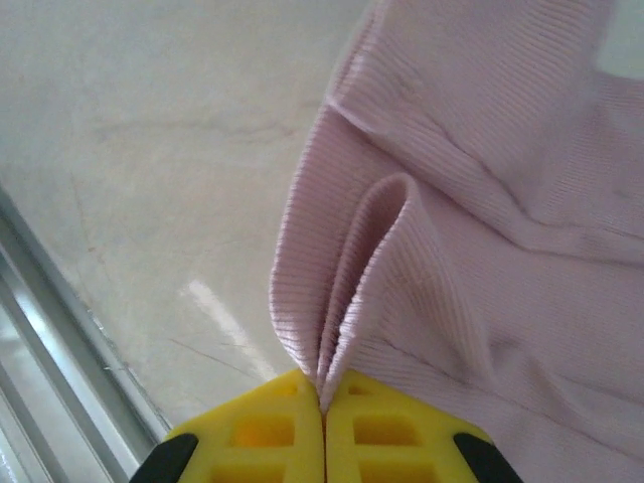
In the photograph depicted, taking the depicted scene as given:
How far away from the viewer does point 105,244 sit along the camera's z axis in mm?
228

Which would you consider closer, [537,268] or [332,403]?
[332,403]

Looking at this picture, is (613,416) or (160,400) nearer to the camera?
(613,416)

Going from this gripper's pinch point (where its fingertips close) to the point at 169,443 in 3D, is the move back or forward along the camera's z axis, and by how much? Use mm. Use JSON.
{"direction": "back", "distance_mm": 31}

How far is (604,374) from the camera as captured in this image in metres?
0.153

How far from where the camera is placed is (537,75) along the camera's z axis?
5.36 inches

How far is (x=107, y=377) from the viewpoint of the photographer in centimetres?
21.4

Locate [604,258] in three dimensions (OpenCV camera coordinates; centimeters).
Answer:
(11.7, 0.6, 16.0)

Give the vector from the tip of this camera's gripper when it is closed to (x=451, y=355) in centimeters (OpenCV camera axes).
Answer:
(4.7, 0.6, 4.9)

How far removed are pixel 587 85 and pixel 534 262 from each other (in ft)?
0.261

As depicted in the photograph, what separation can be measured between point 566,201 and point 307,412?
147 millimetres

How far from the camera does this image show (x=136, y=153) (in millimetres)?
233

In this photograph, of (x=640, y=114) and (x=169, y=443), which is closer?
(x=169, y=443)

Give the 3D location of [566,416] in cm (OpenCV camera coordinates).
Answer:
(9.5, 6.6, 15.0)

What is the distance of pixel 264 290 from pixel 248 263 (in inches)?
0.65

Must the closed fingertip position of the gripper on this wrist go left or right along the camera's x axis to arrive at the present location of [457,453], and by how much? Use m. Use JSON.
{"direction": "right", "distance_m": 0.019}

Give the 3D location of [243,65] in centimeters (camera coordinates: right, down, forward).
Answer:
(-4.2, -10.1, 22.5)

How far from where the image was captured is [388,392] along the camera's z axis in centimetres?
7.7

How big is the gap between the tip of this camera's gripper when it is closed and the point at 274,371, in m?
0.106

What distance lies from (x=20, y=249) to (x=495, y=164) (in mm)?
269

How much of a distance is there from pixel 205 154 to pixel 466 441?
0.653ft

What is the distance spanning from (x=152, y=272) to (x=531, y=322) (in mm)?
187

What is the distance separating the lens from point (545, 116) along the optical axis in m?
0.144

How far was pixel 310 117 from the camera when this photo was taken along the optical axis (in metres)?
0.210

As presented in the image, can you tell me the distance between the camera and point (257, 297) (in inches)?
7.90

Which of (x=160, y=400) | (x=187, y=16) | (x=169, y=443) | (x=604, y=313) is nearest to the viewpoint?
(x=169, y=443)

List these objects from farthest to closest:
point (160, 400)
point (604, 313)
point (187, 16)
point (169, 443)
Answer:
point (187, 16)
point (160, 400)
point (604, 313)
point (169, 443)
